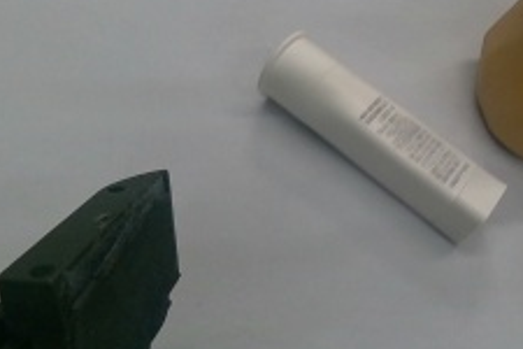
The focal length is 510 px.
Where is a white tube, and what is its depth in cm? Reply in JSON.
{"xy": [421, 168], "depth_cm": 16.5}
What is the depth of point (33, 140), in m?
0.16
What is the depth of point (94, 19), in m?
0.19
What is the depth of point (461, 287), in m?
0.17
